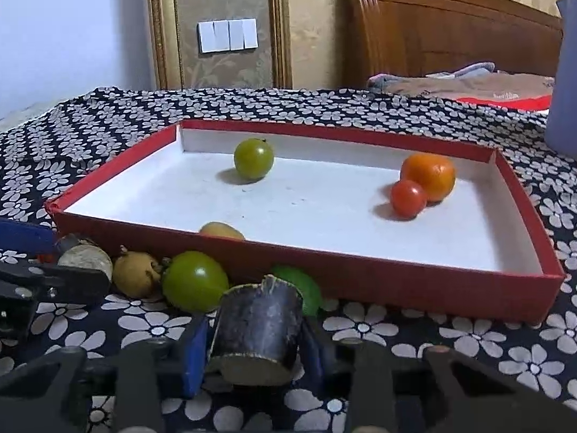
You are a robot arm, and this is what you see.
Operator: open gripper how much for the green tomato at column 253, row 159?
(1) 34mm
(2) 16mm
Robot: (1)
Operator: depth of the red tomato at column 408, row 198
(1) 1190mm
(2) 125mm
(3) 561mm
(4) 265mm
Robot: (4)
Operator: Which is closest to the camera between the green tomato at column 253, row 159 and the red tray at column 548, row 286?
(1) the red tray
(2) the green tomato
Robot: (1)
